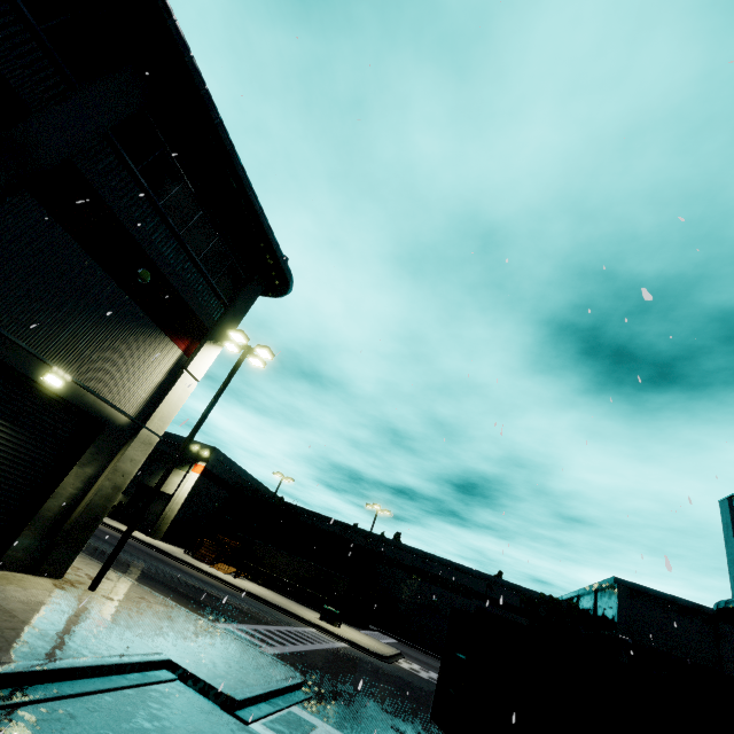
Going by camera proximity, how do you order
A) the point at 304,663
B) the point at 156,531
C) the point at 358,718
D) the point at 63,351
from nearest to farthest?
the point at 63,351 → the point at 358,718 → the point at 304,663 → the point at 156,531

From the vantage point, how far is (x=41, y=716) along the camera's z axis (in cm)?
545

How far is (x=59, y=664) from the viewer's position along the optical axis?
6383mm

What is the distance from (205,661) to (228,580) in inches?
923

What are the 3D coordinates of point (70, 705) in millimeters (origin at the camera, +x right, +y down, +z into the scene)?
(-4818, 5508, 5965)

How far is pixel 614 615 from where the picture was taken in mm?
47062

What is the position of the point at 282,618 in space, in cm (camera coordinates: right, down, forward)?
(-560, 1671, 2436)

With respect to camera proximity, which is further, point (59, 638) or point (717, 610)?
point (717, 610)

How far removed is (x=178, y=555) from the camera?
3250 cm

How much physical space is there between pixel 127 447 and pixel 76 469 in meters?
1.53

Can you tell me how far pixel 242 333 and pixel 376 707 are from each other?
14974 mm

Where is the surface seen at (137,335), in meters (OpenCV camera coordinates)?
(-7.76, -1.06, 12.38)

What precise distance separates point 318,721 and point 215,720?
3.58 m

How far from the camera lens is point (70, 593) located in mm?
10398

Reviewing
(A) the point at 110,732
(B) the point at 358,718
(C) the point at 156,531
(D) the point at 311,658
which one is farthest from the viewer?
(C) the point at 156,531

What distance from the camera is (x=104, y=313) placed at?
11.3 metres

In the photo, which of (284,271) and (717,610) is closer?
(284,271)

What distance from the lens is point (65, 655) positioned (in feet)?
22.5

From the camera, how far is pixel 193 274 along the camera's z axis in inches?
553

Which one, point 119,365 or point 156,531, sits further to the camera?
point 156,531

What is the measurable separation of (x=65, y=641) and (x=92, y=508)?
17.3 feet

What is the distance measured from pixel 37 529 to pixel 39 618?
3.72m

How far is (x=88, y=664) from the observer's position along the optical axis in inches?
269
